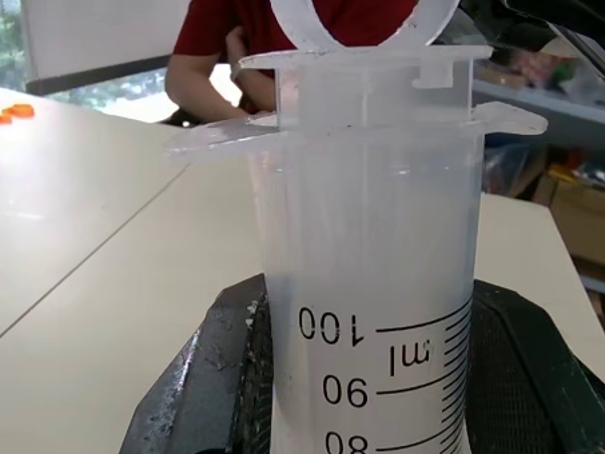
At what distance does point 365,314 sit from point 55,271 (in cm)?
36.0

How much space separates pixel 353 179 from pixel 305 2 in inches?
1.12

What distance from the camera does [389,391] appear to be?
3.02 inches

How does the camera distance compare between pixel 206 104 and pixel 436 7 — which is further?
pixel 206 104

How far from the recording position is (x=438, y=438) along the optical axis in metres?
0.082

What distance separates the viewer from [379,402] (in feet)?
0.253

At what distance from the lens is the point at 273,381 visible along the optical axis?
8.8 cm

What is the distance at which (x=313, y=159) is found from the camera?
0.074 metres

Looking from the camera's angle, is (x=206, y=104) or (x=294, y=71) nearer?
(x=294, y=71)

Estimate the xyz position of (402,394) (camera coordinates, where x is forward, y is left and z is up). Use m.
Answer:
(0.077, -0.015, -0.025)

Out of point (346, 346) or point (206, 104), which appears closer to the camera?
point (346, 346)

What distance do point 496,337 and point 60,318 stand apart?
0.323 meters

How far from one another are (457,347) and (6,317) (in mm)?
331

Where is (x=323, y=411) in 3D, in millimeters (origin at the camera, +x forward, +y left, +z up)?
(80, -3, -29)

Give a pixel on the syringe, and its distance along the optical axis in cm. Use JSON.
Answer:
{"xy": [367, 330], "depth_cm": 7.5}

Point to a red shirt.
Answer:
(327, 8)

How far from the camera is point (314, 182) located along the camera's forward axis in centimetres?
7.4

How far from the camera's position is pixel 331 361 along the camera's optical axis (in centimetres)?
7.7

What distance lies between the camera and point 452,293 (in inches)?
3.04
